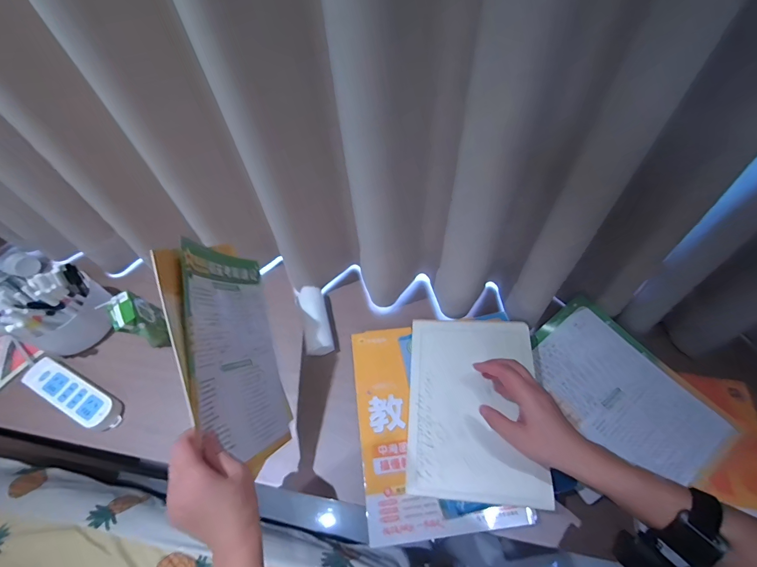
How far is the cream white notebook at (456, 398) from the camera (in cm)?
51.4
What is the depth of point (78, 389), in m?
0.59
